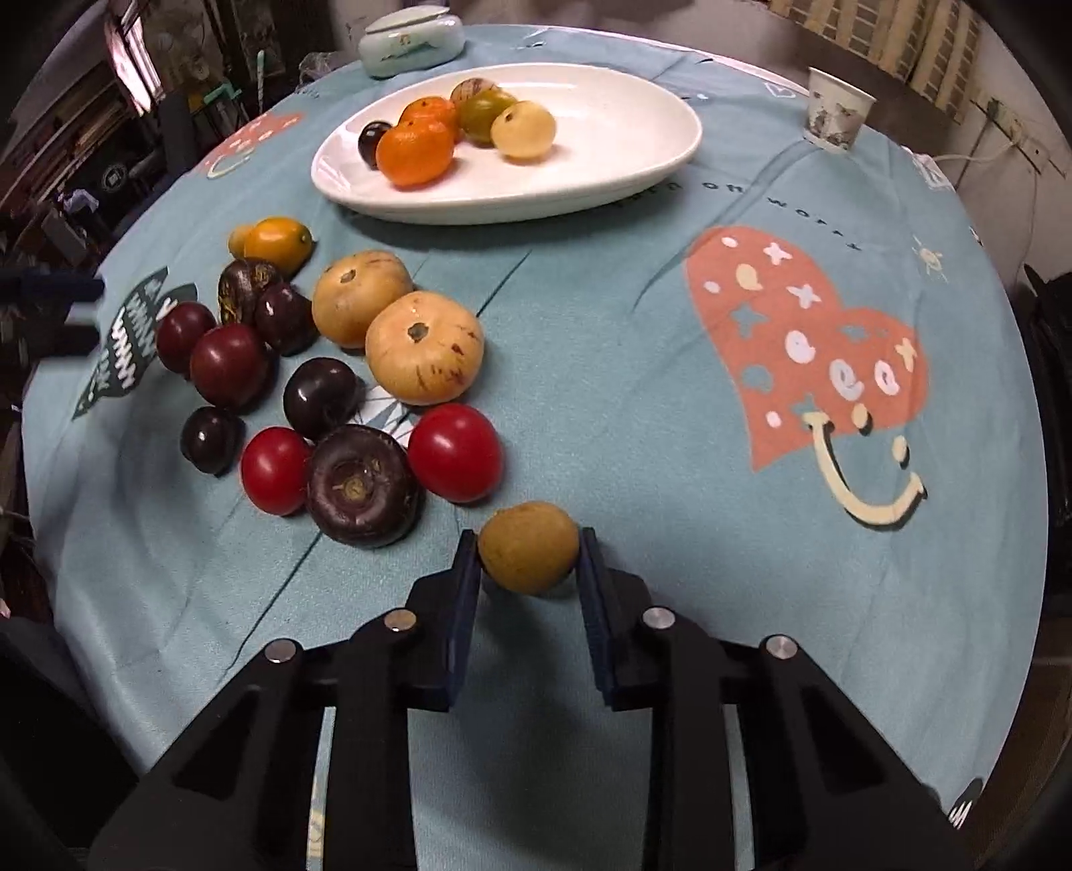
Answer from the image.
In this image, is the small brown fruit at (528,549) narrower than 0.6 inches?
Answer: No
What is the depth value of the pale round fruit at (523,129)? Roughly is fine.
Answer: Approximately 7 inches
farther from camera: the small brown fruit at (528,549) or the cloth?
Answer: The cloth
how far apart the cloth at (670,536) and the white plate at (637,135)
Roughly is fine.
Answer: Approximately 10 inches
